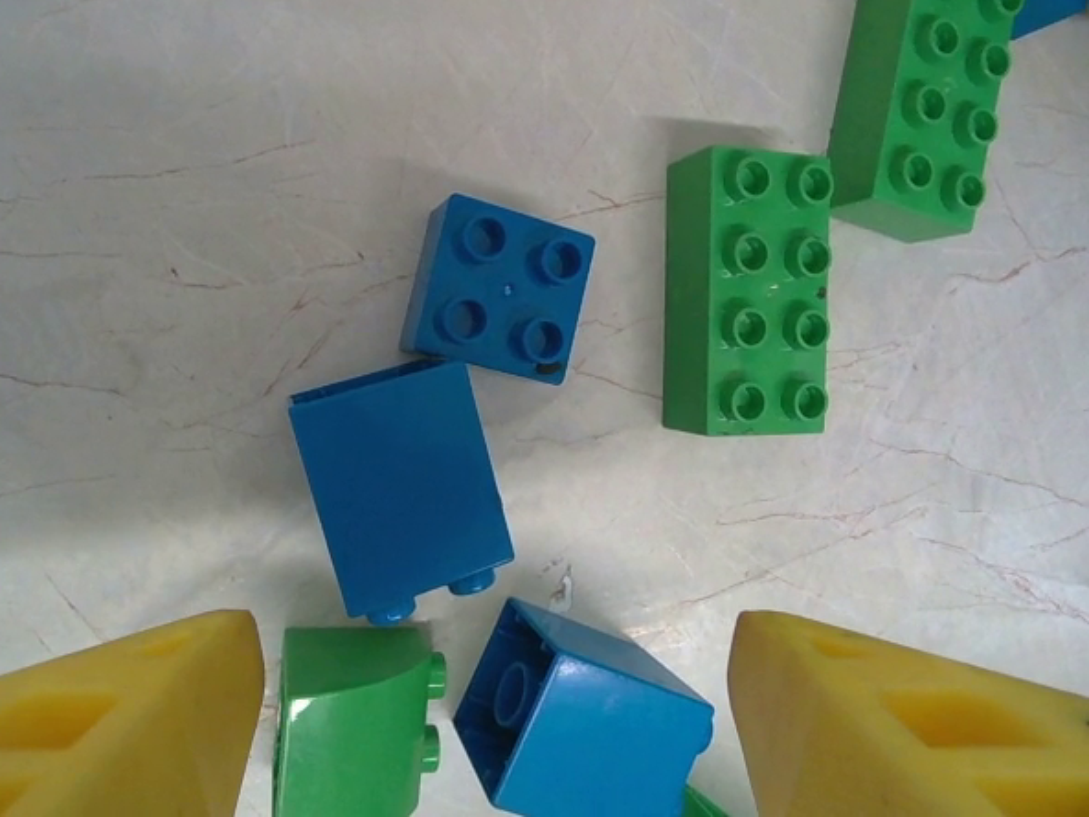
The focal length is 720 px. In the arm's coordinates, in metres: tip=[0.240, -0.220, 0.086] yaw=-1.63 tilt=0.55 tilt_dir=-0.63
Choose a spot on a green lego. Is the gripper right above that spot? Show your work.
Green lego: pixel (928, 63)
Where the gripper would land: (429, 578)
Error right in the image ≈ 0.125 m
Error up in the image ≈ 0.111 m
Image right, in the arm's axes = (cos(yaw), sin(yaw)) = (cos(-1.63), sin(-1.63)) = (-0.059, -0.998)
Image up, in the arm's axes = (-sin(yaw), cos(yaw)) = (0.998, -0.059)
Move = error right × image right + error up × image up = 0.125 × (-0.059, -0.998) + 0.111 × (0.998, -0.059) = (0.103, -0.131) m
Target = tip + move = (0.240, -0.220) + (0.103, -0.131) = (0.343, -0.351) m
Distance to move = √(0.103² + (-0.131)²) = 0.167 m
Lined up (within 0.02 m)? 0.167 ≥ 0.02, so no
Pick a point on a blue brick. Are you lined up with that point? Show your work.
Blue brick: pixel (494, 303)
Where the gripper would land: (429, 578)
Error right in the image ≈ 0.016 m
Error up in the image ≈ 0.051 m
Image right, in the arm's axes = (cos(yaw), sin(yaw)) = (cos(-1.63), sin(-1.63)) = (-0.059, -0.998)
Image up, in the arm's axes = (-sin(yaw), cos(yaw)) = (0.998, -0.059)
Move = error right × image right + error up × image up = 0.016 × (-0.059, -0.998) + 0.051 × (0.998, -0.059) = (0.050, -0.019) m
Target = tip + move = (0.240, -0.220) + (0.050, -0.019) = (0.290, -0.239) m
Distance to move = √(0.050² + (-0.019)²) = 0.053 m
Lined up (within 0.02 m)? 0.053 ≥ 0.02, so no
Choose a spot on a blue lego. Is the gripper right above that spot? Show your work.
Blue lego: pixel (393, 448)
Where the gripper would land: (429, 578)
Error right in the image ≈ -0.006 m
Error up in the image ≈ 0.024 m
Image right, in the arm's axes = (cos(yaw), sin(yaw)) = (cos(-1.63), sin(-1.63)) = (-0.059, -0.998)
Image up, in the arm's axes = (-sin(yaw), cos(yaw)) = (0.998, -0.059)
Move = error right × image right + error up × image up = -0.006 × (-0.059, -0.998) + 0.024 × (0.998, -0.059) = (0.024, 0.005) m
Target = tip + move = (0.240, -0.220) + (0.024, 0.005) = (0.264, -0.215) m
Distance to move = √(0.024² + 0.005²) = 0.025 m
Lined up (within 0.02 m)? 0.025 ≥ 0.02, so no
